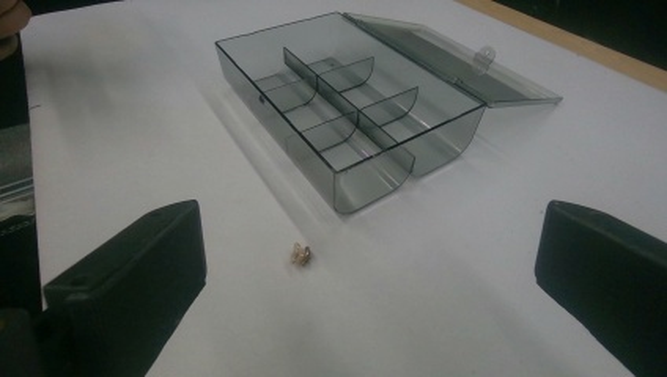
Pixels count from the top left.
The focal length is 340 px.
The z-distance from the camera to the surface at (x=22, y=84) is 323 millimeters.
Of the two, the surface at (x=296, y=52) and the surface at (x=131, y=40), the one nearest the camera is the surface at (x=296, y=52).
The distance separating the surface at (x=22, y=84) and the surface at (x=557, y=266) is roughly 440 millimeters.
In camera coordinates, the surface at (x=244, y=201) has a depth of 226 millimeters.
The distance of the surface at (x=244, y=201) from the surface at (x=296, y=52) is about 175 millimeters.
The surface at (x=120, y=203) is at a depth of 223 millimeters.
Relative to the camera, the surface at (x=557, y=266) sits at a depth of 81 millimeters.
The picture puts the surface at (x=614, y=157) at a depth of 263 millimeters.
